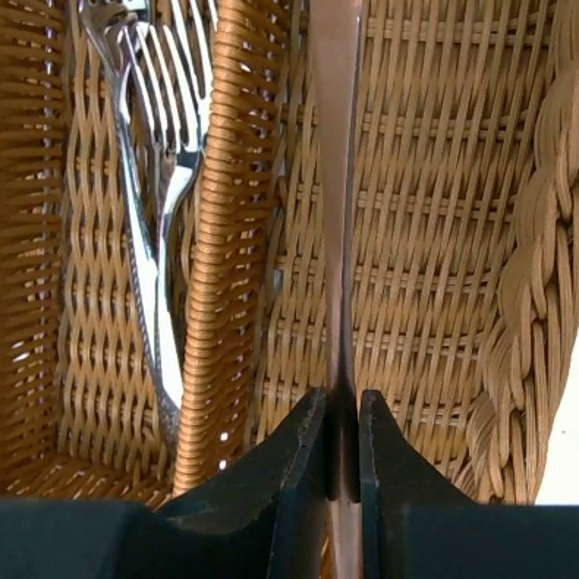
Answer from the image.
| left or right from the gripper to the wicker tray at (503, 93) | right |
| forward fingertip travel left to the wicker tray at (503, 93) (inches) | 3.8 |
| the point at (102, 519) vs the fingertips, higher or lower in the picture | lower |
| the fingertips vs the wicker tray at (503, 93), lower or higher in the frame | lower |
